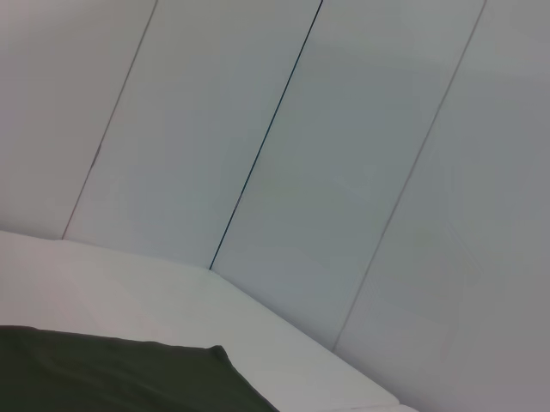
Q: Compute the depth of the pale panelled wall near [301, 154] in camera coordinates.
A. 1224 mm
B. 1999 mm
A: A.
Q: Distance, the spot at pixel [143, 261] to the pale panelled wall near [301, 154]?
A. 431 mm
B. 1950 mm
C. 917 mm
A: A.
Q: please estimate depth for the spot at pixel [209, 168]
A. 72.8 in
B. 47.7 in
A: B.
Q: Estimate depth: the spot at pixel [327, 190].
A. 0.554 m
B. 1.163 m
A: B.
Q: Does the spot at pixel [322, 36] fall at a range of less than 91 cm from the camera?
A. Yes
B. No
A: B.
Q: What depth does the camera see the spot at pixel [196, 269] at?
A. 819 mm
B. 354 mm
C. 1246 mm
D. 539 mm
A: C.
